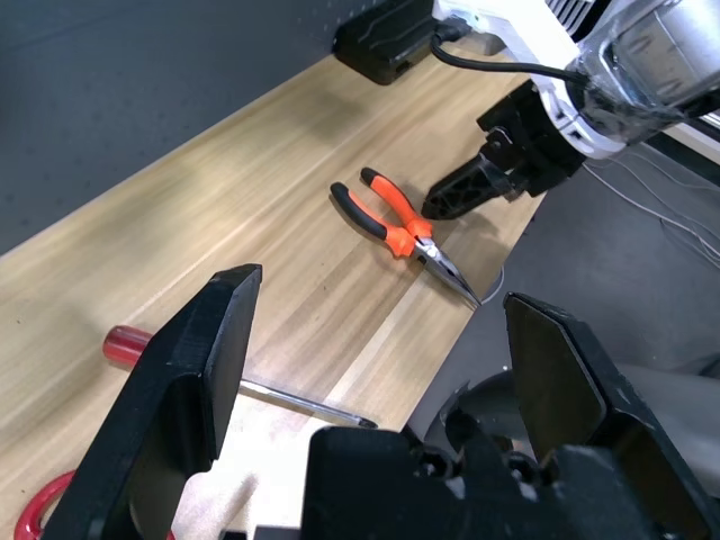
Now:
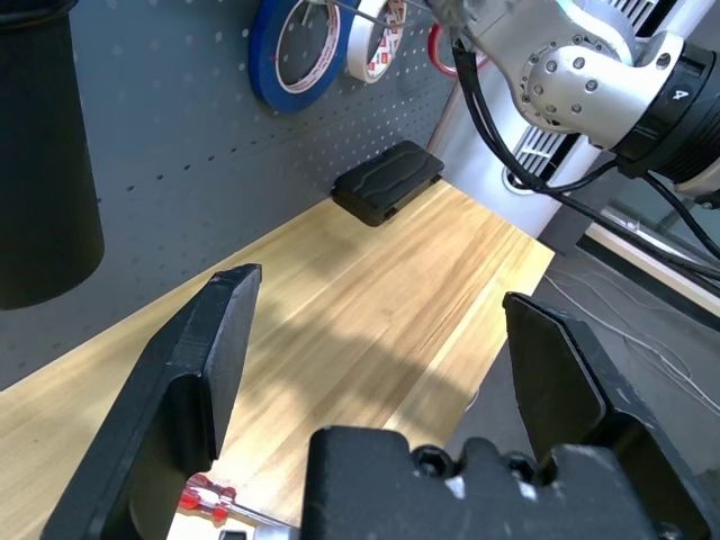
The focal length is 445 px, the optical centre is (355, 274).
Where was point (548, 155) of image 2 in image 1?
[590, 1]
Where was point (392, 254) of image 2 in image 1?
[406, 116]
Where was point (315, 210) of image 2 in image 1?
[315, 70]
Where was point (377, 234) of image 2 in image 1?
[388, 93]
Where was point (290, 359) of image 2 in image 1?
[294, 231]
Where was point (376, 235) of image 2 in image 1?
[387, 95]
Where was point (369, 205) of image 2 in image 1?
[378, 58]
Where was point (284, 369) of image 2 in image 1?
[285, 243]
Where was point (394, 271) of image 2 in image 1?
[409, 134]
